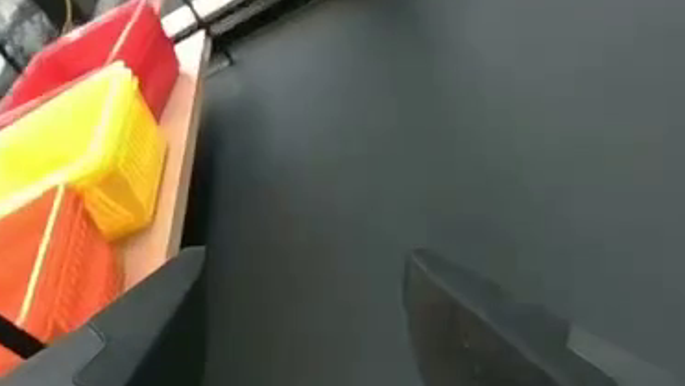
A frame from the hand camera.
> Check whether the orange basket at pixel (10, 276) sits less than 0.8 m away from the jaw tips.
yes
